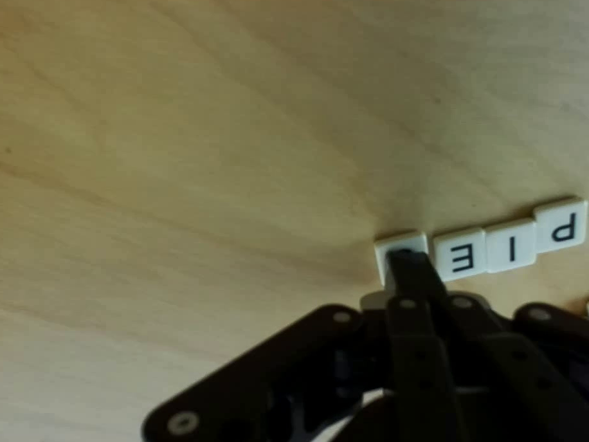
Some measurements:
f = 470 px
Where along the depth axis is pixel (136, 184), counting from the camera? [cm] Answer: ~15.5 cm
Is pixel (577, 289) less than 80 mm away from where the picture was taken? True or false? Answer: false
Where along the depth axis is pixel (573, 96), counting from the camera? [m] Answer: ~0.148 m
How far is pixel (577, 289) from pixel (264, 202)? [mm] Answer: ~133 mm
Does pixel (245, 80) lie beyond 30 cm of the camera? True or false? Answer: false
